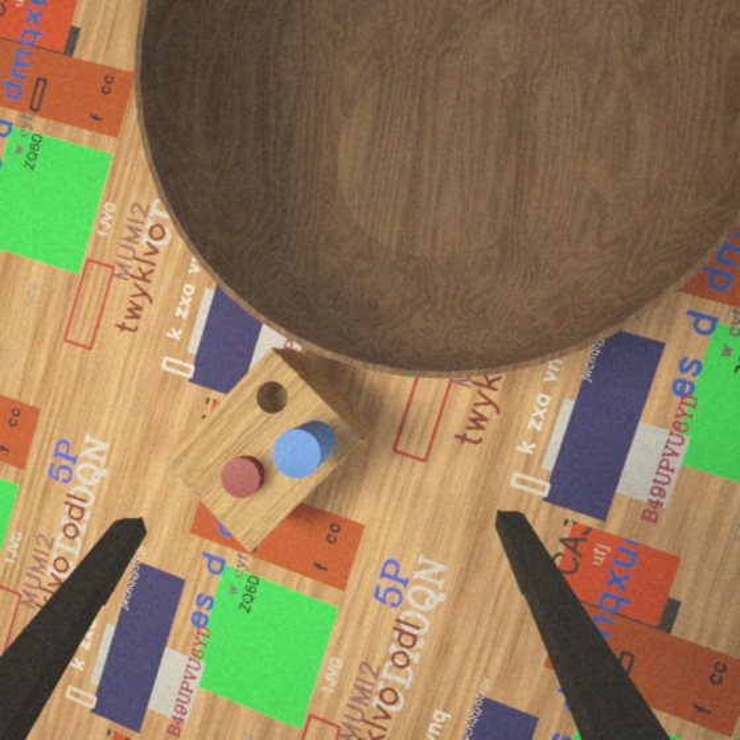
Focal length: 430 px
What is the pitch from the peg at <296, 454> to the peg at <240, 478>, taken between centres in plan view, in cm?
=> 3.4 centimeters.
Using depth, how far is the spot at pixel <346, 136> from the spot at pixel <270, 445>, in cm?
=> 16.1 centimeters.
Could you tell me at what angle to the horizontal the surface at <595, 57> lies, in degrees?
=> 37°.
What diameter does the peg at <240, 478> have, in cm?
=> 1.7 centimeters.
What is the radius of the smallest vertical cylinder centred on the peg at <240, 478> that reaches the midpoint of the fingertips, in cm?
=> 4.9 centimeters.
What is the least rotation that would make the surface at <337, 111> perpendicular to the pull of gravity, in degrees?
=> 31°.
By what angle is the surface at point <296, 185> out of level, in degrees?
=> 36°.
